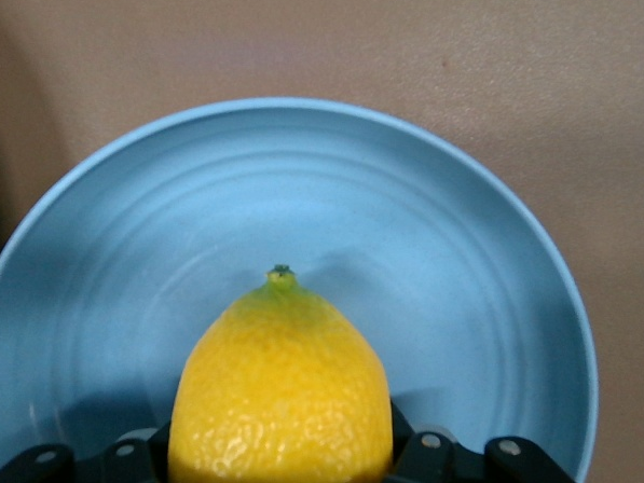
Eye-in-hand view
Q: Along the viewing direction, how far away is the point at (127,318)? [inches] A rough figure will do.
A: about 5 inches
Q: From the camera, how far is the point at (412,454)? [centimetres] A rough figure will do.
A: about 10 centimetres
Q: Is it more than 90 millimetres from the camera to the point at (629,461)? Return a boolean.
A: true
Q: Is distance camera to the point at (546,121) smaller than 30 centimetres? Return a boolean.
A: true
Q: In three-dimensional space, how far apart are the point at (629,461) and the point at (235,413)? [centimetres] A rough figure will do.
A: about 16 centimetres
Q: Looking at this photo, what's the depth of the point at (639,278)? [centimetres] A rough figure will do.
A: about 15 centimetres
